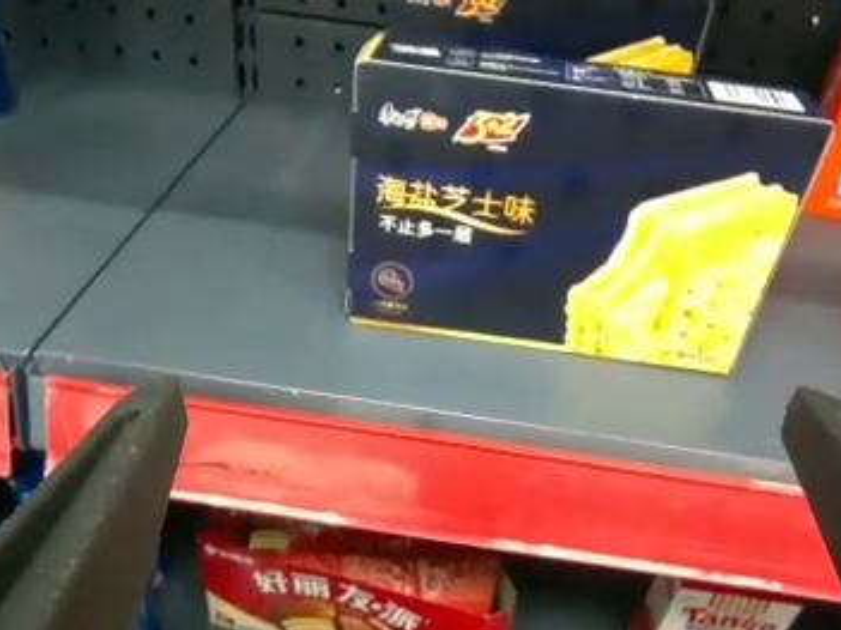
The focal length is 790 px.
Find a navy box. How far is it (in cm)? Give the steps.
Location: (578, 190)
Edge pixels: (353, 173), (787, 236)
Apparent size = √((787 − 353)² + (236 − 173)²) = 439 px
Actual size ≈ 17.2 cm
Distance = focal length × actual size ÷ apparent size = 790 × 17.2 ÷ 439 = 31.0 cm
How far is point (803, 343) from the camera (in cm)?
37.4
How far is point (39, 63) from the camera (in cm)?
51.7
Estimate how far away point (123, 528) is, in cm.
9.9
